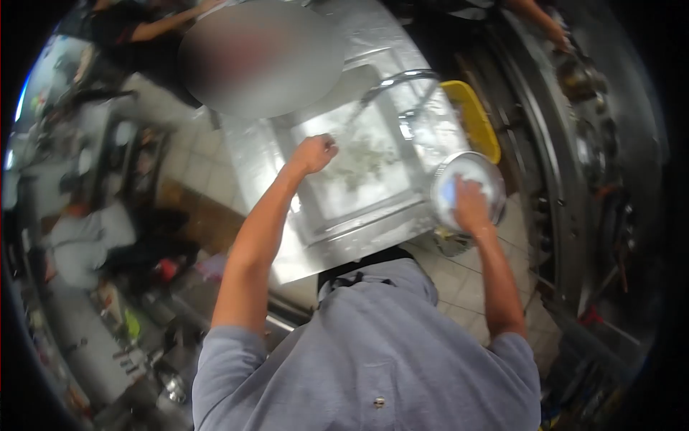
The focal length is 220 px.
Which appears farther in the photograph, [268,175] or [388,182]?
[388,182]

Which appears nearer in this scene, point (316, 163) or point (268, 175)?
point (316, 163)

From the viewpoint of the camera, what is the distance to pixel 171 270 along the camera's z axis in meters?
1.362

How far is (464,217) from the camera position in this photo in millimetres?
429

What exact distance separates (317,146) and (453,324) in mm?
450

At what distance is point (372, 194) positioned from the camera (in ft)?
2.734

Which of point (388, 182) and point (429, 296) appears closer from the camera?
point (429, 296)

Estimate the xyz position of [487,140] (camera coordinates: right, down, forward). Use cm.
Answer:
(65.9, -32.9, 78.4)

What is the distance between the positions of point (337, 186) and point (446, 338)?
2.267ft

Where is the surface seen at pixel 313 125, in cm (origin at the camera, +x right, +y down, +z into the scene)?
(-10.3, -35.0, 81.7)

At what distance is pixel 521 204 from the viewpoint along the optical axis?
48.69 inches

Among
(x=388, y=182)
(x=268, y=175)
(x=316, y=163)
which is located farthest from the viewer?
(x=388, y=182)

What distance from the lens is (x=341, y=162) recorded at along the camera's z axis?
83.7 centimetres

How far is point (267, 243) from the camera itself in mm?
352

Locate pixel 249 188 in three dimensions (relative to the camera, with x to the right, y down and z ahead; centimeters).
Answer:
(-27.3, -7.7, 62.2)

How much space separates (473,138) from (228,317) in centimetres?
111.4

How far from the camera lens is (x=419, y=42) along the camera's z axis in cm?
103.9

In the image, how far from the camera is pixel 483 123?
765 mm

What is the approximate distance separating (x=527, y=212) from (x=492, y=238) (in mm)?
1315

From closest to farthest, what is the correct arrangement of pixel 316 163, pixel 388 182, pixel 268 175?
pixel 316 163, pixel 268 175, pixel 388 182

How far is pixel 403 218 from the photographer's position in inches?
23.14

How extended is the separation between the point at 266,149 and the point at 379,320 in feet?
1.745

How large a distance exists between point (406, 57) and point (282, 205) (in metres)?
0.561
